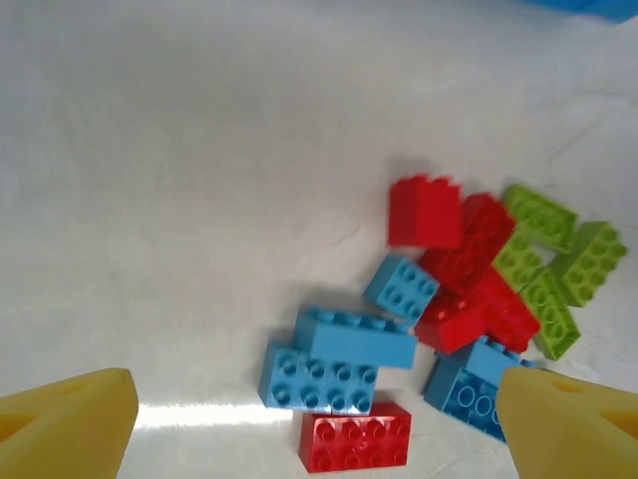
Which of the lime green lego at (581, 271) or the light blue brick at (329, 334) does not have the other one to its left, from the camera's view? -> The light blue brick.
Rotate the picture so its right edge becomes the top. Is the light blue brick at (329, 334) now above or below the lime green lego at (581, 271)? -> Below.
